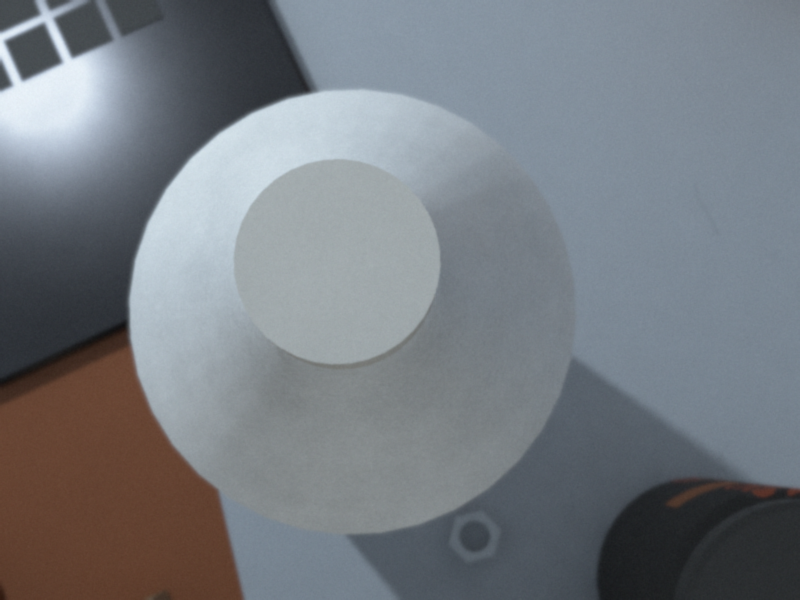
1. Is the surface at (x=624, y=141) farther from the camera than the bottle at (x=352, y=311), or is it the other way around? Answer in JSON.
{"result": "surface at (x=624, y=141)"}
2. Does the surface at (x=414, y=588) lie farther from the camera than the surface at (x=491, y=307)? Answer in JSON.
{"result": true}
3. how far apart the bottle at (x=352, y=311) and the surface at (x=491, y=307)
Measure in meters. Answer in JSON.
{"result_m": 0.05}
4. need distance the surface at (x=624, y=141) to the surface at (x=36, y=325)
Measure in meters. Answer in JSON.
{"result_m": 0.22}
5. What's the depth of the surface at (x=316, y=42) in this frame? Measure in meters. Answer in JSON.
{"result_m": 0.54}
